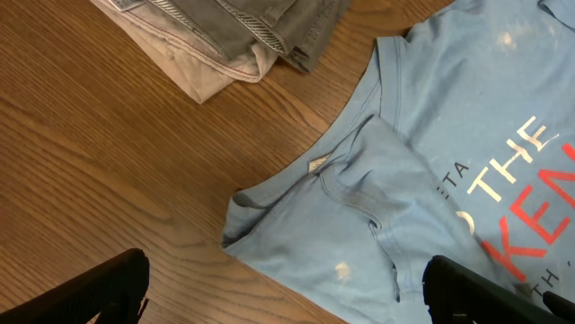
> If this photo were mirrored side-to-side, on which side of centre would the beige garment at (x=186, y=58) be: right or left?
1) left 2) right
2
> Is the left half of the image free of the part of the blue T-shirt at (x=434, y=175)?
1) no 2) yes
2
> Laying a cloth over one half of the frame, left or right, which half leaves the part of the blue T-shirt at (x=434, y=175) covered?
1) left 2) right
2
